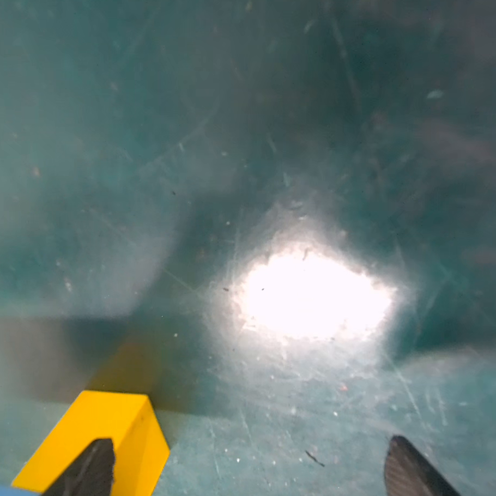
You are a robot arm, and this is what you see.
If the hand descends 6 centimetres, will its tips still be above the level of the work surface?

No

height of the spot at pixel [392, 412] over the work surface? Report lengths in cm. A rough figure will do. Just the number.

0

